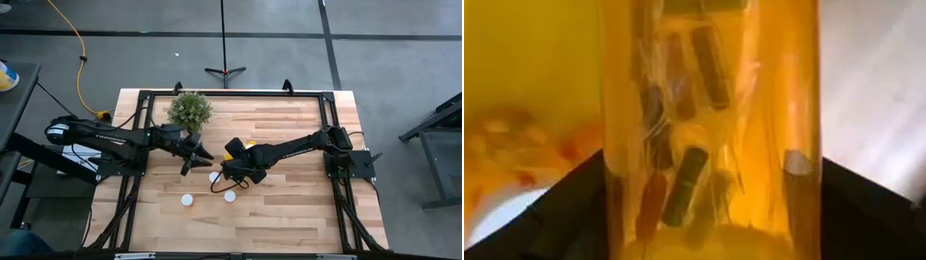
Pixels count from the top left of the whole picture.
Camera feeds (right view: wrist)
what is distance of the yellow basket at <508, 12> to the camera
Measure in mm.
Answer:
180 mm.
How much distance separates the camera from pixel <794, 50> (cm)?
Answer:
7.2 cm.
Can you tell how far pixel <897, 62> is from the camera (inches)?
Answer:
13.1 in.
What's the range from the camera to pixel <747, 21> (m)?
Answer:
0.069 m.
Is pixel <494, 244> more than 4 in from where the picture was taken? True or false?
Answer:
False.
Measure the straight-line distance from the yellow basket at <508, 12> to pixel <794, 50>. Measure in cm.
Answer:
14.5 cm.
